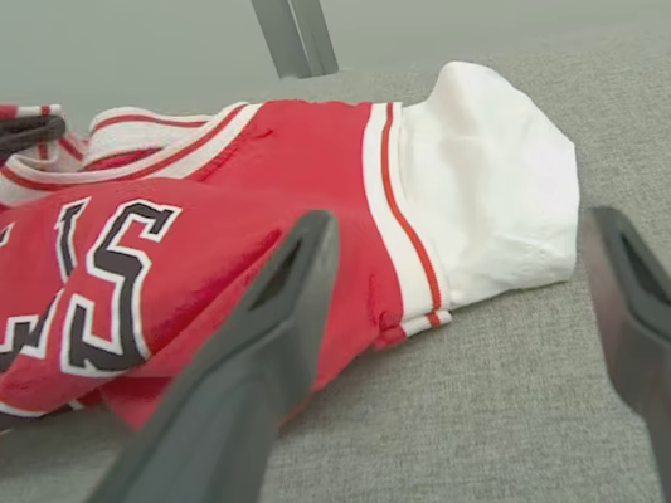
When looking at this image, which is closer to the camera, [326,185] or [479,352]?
[479,352]

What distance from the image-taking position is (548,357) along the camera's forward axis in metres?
0.196

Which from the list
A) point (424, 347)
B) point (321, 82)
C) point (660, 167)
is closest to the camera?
point (424, 347)

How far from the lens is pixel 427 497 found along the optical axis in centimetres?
17.8

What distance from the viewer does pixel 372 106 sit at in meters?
0.320

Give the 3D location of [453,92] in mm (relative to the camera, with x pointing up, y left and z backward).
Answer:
(72, -54, -275)

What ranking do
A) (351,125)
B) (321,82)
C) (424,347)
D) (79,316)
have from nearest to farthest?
(79,316) → (424,347) → (351,125) → (321,82)

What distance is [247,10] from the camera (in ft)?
2.319

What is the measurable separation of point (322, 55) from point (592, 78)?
1.477 feet

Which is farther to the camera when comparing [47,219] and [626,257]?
[47,219]

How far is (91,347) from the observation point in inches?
7.31

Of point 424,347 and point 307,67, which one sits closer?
point 424,347

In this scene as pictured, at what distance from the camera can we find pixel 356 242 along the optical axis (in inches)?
8.67

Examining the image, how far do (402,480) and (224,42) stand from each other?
650mm

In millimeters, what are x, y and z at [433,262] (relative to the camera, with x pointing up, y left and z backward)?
(-4, -35, -219)

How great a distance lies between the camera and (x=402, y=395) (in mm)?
202

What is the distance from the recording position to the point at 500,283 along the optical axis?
0.213m

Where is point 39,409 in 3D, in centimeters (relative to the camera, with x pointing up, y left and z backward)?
(-4.5, 8.3, -19.8)

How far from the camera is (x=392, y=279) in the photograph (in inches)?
8.39

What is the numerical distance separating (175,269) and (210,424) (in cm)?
11.7

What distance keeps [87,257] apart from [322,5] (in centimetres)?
55.6

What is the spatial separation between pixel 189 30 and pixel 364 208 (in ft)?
1.870

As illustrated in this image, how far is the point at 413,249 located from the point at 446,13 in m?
0.525
